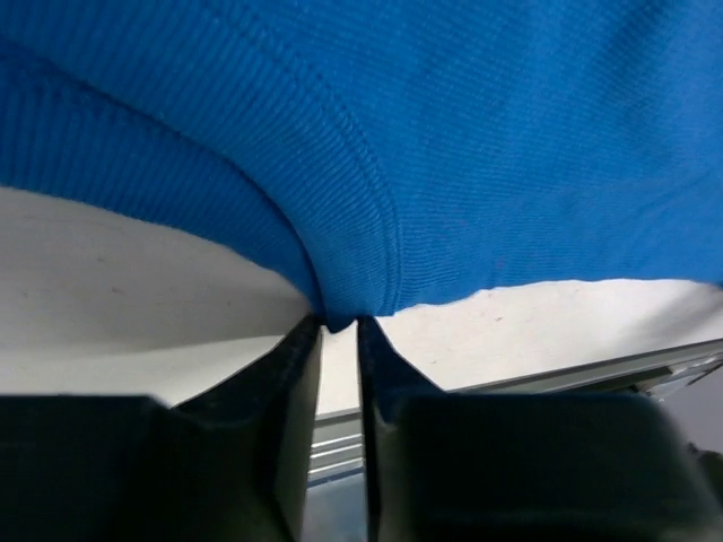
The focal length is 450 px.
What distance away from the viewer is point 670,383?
57.4 centimetres

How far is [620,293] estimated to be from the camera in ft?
0.80

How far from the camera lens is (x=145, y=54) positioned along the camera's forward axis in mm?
67

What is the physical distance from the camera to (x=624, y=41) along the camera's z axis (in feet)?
0.34

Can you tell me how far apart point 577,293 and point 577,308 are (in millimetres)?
22

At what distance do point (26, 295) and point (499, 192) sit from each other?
123mm

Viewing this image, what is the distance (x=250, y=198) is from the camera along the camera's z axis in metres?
0.10

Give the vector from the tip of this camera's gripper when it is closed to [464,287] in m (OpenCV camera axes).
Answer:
(0.047, -0.012, 0.017)

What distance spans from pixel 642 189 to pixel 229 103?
0.490ft

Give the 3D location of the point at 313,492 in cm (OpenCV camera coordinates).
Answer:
(-2.9, 15.9, 32.3)

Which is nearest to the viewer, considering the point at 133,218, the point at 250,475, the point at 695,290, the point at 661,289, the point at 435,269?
the point at 250,475

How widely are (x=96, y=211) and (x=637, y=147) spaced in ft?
0.49

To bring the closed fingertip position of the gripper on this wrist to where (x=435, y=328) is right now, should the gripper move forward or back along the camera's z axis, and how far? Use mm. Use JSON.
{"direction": "forward", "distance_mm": 39}

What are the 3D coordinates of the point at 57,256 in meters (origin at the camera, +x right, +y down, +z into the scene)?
(-0.063, -0.004, 0.093)

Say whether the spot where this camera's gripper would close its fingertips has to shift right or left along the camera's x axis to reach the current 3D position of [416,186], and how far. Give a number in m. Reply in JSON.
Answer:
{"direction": "right", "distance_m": 0.022}

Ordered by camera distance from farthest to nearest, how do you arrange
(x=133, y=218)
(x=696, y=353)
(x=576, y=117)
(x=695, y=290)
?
(x=696, y=353) → (x=695, y=290) → (x=576, y=117) → (x=133, y=218)

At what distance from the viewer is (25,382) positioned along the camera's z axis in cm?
11.9

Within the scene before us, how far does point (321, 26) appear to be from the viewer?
7.6 cm

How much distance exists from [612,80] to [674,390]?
0.73 m

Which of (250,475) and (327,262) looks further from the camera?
(327,262)

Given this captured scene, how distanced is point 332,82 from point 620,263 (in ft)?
0.59

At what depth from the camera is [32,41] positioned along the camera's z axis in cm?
6.2

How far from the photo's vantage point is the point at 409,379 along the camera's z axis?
89 millimetres

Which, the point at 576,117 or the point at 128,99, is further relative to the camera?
the point at 576,117

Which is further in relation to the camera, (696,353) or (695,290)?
(696,353)

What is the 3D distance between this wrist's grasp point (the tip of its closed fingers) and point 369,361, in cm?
5.0

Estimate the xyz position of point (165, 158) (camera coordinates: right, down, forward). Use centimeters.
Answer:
(-3.5, -2.2, 8.3)
